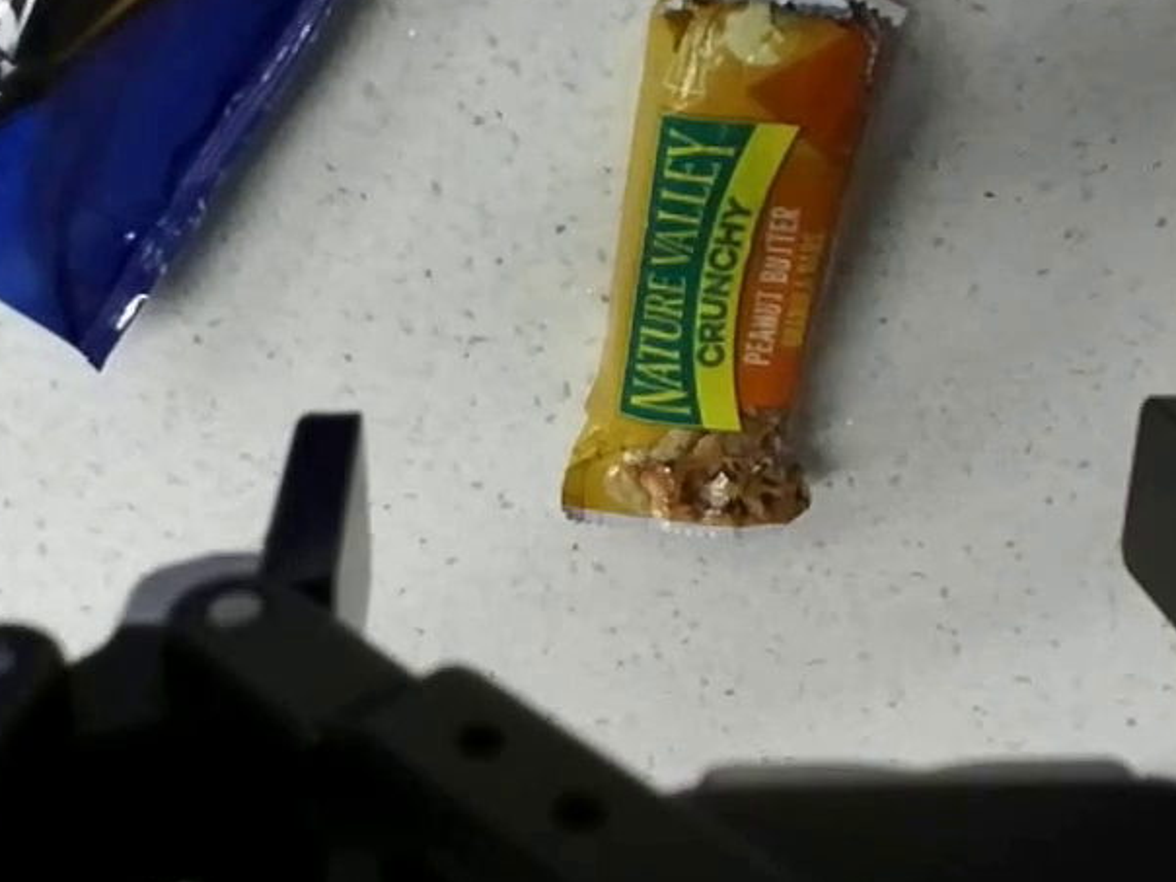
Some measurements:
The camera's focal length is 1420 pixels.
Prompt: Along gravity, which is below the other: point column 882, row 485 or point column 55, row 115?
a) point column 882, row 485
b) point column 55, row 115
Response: a)

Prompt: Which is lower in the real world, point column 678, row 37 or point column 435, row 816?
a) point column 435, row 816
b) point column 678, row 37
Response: b)

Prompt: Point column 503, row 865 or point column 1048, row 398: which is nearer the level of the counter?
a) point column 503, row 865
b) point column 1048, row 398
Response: b)

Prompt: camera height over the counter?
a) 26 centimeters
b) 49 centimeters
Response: a)

